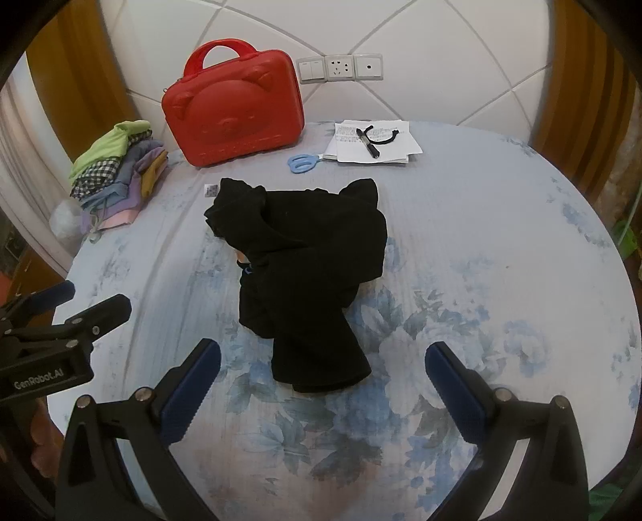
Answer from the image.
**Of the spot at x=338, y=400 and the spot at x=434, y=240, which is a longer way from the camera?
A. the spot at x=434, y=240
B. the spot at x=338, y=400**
A

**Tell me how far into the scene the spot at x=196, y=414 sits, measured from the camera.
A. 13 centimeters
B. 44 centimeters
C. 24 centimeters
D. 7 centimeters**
C

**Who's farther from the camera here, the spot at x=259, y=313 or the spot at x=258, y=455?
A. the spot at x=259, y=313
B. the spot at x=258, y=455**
A

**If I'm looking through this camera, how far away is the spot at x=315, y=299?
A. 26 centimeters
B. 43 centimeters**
A

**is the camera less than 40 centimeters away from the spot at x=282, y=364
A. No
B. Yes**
B

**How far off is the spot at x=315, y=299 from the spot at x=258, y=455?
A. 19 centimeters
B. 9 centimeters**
A

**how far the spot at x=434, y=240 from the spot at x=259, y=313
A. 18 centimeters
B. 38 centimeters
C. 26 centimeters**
C

